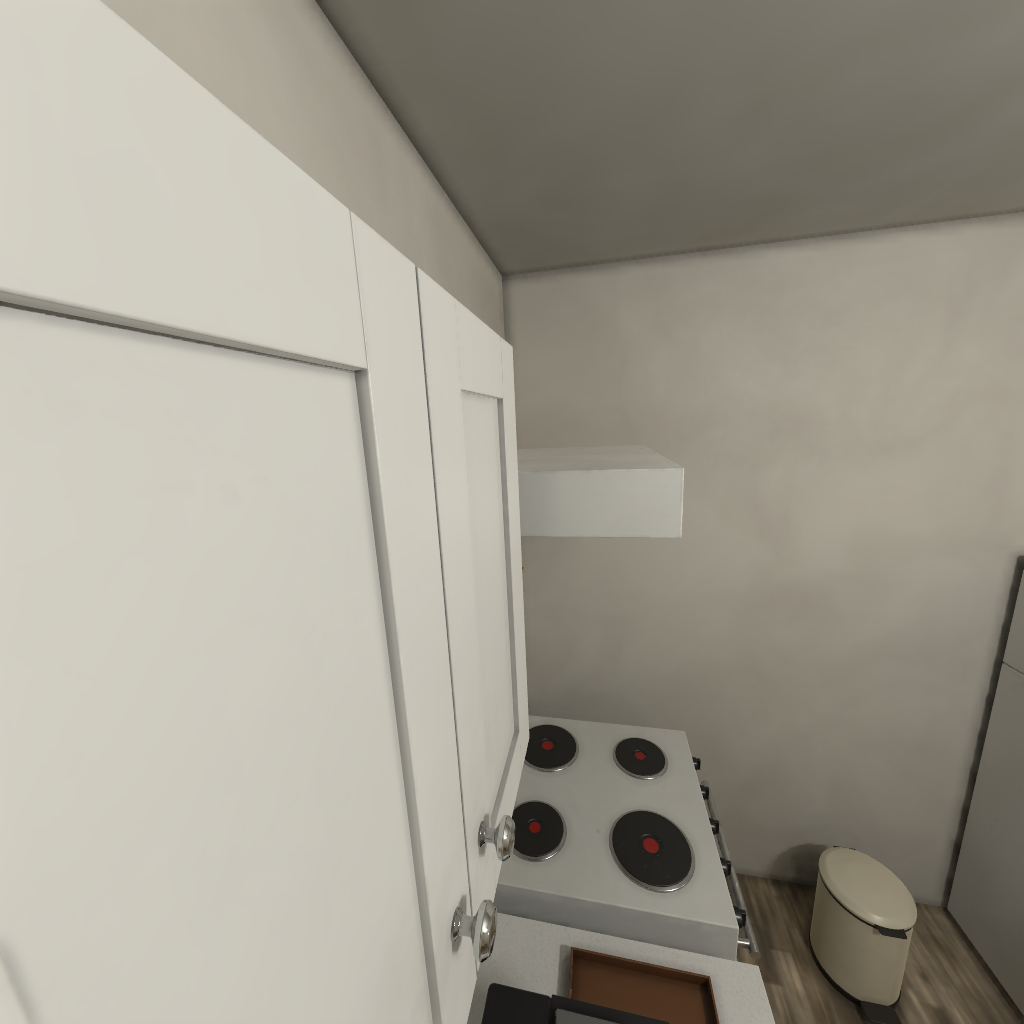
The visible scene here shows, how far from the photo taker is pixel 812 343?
130.0 cm

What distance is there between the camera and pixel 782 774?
5.334 feet

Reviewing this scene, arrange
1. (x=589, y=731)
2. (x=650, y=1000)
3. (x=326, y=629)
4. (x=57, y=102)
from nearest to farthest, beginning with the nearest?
(x=57, y=102), (x=326, y=629), (x=650, y=1000), (x=589, y=731)

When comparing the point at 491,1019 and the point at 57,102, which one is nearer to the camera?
the point at 57,102

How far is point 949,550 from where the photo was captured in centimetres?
134.6

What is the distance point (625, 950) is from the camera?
2.628 ft

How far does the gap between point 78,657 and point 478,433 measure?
1.133ft

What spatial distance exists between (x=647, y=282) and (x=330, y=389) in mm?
1460

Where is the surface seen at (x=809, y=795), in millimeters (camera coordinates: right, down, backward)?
(1169, 1114, -1622)

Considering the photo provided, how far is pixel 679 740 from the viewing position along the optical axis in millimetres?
1310

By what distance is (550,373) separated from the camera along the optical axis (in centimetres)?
147.8

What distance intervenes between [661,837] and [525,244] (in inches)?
63.36

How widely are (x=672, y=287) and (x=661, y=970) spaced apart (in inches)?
66.72

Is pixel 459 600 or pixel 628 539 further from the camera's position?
pixel 628 539

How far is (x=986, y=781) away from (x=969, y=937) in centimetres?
60.5

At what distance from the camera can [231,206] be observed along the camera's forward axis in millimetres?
127

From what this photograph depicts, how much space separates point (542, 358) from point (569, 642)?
1.11 m

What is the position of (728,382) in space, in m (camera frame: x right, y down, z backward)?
(0.719, -0.430, -1.370)

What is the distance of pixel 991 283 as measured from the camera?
1.18 meters

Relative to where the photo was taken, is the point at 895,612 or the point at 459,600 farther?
the point at 895,612

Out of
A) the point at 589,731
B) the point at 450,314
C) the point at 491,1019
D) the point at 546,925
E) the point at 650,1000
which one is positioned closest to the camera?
the point at 450,314

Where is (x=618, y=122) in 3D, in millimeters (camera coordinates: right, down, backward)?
(186, -679, -720)

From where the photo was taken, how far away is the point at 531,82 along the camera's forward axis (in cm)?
62.7
